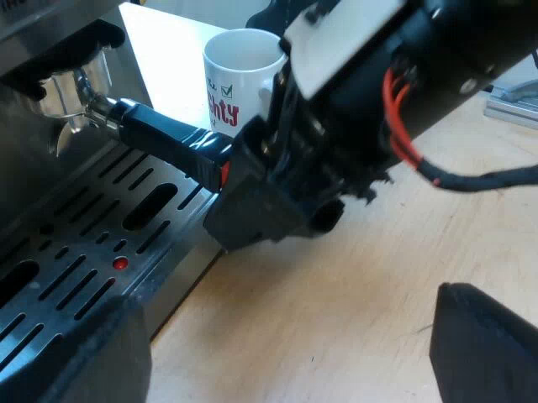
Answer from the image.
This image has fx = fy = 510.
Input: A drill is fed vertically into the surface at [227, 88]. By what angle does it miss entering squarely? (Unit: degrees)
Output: 88
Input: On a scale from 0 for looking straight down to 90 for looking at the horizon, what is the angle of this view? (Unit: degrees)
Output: 45
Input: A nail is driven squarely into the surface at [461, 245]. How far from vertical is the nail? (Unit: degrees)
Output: 0
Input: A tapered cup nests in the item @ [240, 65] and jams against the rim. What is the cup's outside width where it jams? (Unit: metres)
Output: 0.076
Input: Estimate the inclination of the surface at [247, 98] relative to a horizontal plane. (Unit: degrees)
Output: 89
